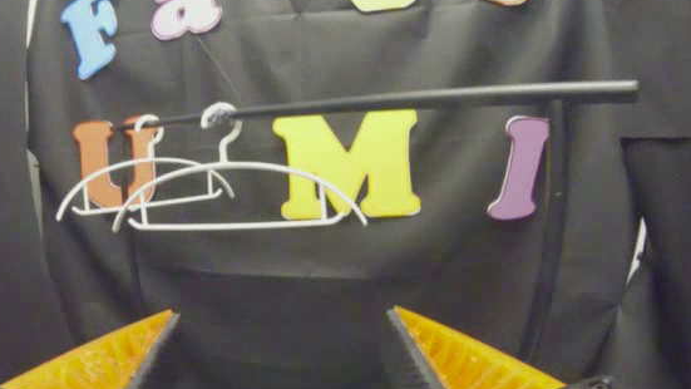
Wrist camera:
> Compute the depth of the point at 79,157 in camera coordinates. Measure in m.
1.038 m
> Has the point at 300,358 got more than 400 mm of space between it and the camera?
Yes
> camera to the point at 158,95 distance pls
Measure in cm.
96.1 cm
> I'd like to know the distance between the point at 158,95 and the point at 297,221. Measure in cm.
53.3 cm
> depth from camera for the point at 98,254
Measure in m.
1.145 m
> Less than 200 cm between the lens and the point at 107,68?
Yes
